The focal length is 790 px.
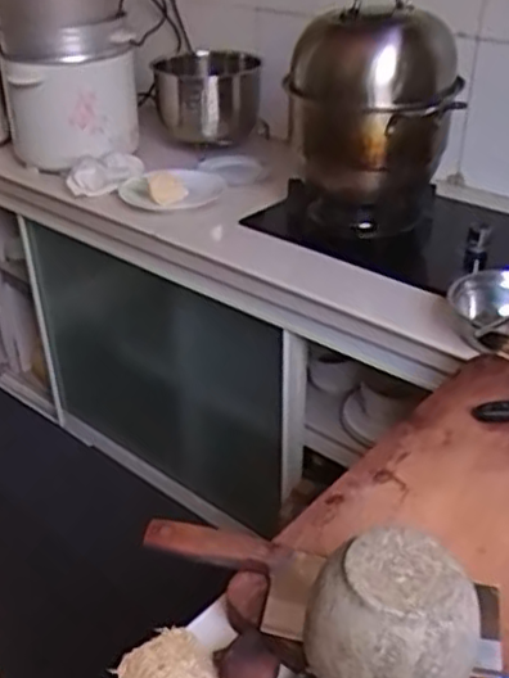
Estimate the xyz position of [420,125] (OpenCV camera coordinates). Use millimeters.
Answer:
(269, -345, 1324)

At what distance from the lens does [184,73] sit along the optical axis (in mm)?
1718

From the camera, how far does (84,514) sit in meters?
1.853

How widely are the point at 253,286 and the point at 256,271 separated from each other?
0.093 ft

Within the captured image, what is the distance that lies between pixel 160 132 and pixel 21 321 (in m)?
0.740

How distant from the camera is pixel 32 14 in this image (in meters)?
1.551

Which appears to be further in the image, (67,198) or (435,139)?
(67,198)

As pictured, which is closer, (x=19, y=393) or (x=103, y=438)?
(x=103, y=438)

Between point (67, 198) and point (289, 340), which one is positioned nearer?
point (289, 340)

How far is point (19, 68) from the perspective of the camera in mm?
1578

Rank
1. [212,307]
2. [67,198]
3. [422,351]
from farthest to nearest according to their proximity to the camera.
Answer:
[67,198], [212,307], [422,351]

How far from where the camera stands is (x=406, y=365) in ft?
3.692

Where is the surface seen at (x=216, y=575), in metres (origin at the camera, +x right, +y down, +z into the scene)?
(-0.083, 0.520, 1.696)

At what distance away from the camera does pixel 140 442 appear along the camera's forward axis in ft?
6.055

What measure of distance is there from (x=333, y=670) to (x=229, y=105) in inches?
53.14

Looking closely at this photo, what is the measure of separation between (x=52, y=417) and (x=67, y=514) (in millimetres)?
373

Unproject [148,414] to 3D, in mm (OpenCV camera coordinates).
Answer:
(-241, 171, 1776)

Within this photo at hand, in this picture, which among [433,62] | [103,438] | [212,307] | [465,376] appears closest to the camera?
[465,376]

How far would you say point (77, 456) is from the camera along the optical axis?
6.429 ft

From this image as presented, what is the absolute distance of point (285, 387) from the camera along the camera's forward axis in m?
1.385

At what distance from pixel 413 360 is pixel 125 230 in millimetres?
673

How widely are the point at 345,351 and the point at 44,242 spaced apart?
84.0cm

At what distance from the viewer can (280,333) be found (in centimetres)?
133.0
